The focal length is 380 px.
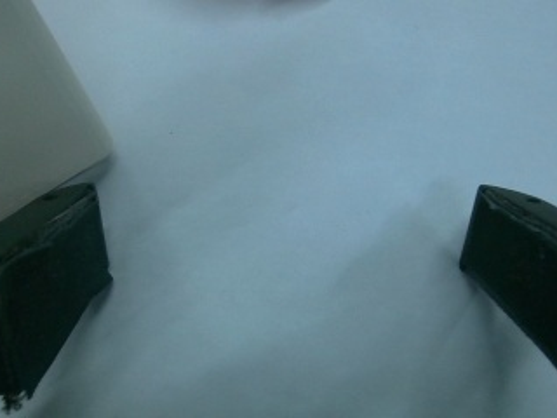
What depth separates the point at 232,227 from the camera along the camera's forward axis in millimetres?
100

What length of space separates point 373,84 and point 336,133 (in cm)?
2.4

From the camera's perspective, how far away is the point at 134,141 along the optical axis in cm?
10.8

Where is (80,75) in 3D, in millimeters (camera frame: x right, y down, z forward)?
(-63, -42, 117)

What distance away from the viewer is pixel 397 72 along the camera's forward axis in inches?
4.98

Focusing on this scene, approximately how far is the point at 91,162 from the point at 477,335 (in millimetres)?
109

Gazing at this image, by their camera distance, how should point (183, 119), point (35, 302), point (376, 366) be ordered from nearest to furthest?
1. point (35, 302)
2. point (376, 366)
3. point (183, 119)

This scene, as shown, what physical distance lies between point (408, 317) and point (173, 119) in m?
0.085

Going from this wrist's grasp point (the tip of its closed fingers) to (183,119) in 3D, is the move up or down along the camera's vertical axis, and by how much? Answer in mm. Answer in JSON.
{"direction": "up", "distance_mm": 29}

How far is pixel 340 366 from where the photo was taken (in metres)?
0.089

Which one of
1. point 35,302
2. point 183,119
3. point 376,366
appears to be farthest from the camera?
point 183,119

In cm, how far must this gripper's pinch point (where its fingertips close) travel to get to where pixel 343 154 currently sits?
2.3

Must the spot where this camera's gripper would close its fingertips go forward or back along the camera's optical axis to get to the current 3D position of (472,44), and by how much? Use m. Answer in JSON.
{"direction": "forward", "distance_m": 0.023}

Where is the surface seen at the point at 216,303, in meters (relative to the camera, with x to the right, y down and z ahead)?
(-0.015, 0.023, 0.092)

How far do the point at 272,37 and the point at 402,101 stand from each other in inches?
1.92

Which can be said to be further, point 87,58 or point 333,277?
point 87,58

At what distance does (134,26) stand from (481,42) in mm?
121

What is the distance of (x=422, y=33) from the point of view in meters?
0.135

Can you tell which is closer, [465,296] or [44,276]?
[44,276]

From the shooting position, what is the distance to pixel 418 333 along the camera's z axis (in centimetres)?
9.3

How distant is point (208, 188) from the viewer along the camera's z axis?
10.4 centimetres

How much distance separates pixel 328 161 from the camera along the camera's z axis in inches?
4.36

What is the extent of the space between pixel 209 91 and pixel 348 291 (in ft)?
0.240

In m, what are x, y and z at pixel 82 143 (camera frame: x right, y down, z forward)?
(-0.050, -0.017, 0.094)

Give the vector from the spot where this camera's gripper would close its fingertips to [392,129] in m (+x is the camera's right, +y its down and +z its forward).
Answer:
(0.030, -0.026, 0.005)

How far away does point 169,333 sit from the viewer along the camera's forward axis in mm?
88

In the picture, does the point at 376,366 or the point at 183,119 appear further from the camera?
the point at 183,119
